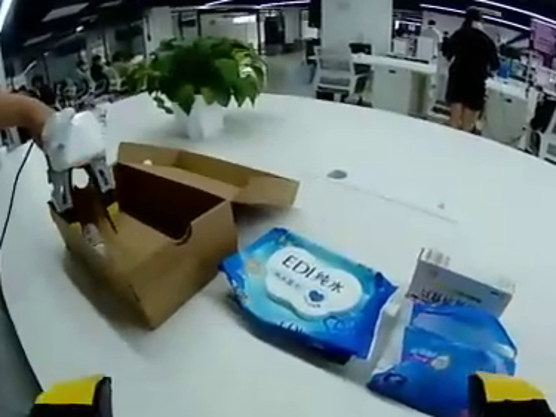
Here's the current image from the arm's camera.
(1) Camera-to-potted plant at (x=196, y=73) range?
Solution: It's about 72.8 centimetres away.
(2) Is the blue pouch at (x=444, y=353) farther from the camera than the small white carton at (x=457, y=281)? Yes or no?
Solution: No
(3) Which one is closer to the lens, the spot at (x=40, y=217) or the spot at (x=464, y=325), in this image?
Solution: Pretty sure it's the spot at (x=464, y=325).
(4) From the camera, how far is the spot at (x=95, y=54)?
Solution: It's 505.3 centimetres away.
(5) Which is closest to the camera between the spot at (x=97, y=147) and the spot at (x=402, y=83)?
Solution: The spot at (x=97, y=147), it seems.
